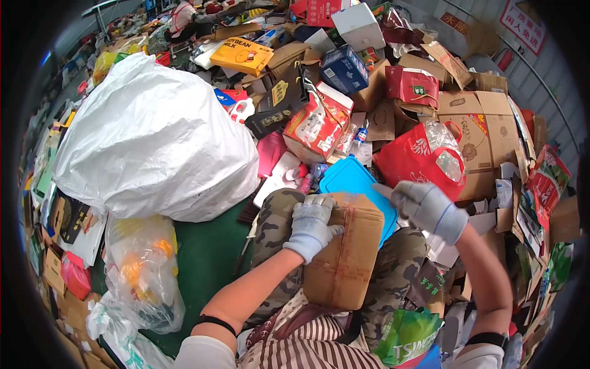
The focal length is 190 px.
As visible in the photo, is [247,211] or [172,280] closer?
[172,280]

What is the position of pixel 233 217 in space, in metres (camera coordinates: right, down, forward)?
(-0.345, 0.142, 0.840)

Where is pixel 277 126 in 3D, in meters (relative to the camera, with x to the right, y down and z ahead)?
(-0.140, -0.291, 0.871)

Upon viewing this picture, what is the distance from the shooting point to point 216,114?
49.9cm

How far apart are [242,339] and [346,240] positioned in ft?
1.146

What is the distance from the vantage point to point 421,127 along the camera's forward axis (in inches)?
29.93

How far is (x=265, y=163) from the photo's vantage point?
0.943 m

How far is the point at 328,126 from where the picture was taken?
839mm

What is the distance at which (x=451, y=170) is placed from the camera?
0.596 metres

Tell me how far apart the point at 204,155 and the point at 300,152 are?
491 mm

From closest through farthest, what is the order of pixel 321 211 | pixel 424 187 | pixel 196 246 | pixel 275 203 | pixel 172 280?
pixel 424 187
pixel 321 211
pixel 275 203
pixel 172 280
pixel 196 246

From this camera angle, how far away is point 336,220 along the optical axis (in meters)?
0.396

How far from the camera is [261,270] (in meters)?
0.323

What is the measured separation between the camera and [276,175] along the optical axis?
2.977 ft

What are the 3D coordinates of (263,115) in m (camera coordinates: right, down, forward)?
(-0.210, -0.349, 0.864)

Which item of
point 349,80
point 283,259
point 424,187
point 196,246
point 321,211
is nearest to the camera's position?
point 424,187

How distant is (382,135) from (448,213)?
86.6cm

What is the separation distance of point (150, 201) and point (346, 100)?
3.104ft

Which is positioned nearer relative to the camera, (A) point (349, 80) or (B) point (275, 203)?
(B) point (275, 203)

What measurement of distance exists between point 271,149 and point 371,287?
2.651 ft

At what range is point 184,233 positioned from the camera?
2.522 ft

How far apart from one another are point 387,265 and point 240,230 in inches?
25.24

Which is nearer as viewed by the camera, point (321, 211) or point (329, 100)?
point (321, 211)
